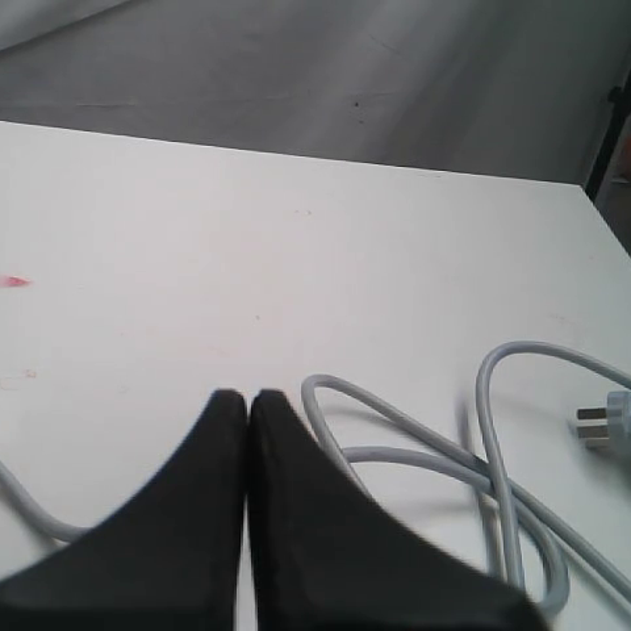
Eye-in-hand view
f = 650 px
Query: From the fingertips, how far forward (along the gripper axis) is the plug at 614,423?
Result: 8.0 inches
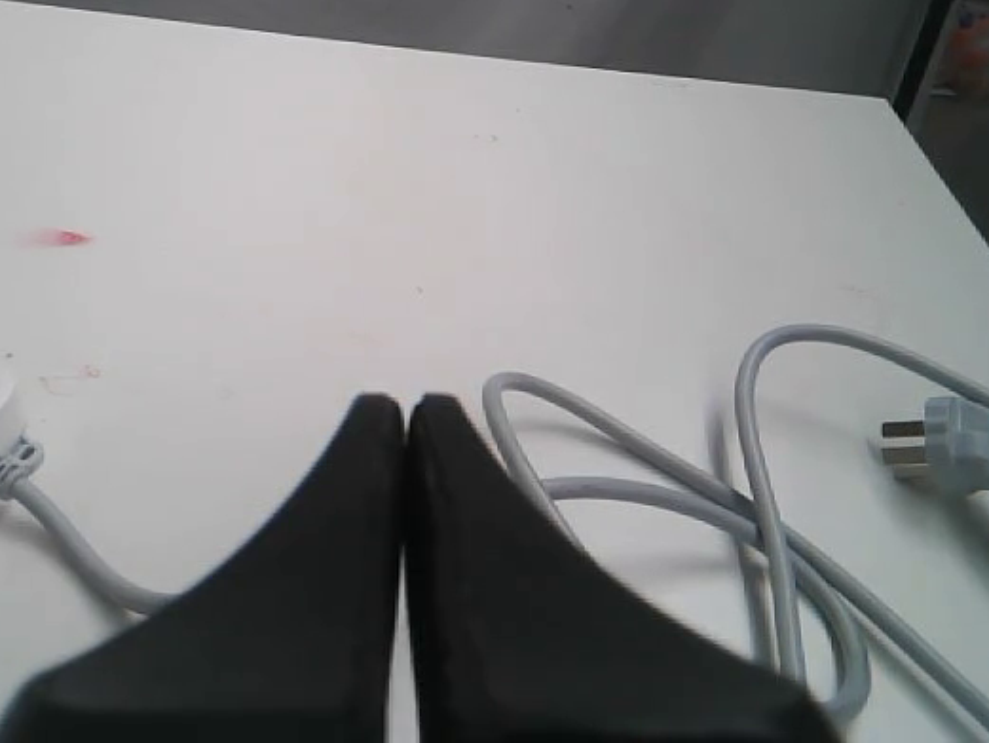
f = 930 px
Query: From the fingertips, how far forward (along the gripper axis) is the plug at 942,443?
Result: 7.9 inches
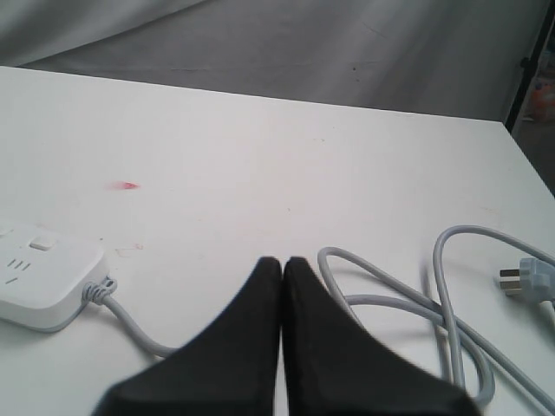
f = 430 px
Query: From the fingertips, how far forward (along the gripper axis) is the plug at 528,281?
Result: 7.9 inches
